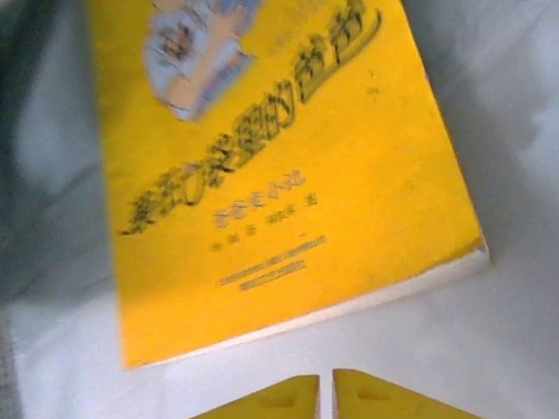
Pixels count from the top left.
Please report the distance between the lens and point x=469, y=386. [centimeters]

I'd estimate 12.4 cm.

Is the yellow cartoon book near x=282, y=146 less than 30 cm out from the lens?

yes

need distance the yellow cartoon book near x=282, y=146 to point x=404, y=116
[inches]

The distance is about 1.6 in.

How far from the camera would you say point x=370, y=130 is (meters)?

Close to 0.135 m.

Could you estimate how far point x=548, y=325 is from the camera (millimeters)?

The camera is 115 mm from point x=548, y=325.

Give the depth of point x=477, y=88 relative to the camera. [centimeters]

It's roughly 13.3 cm from the lens.

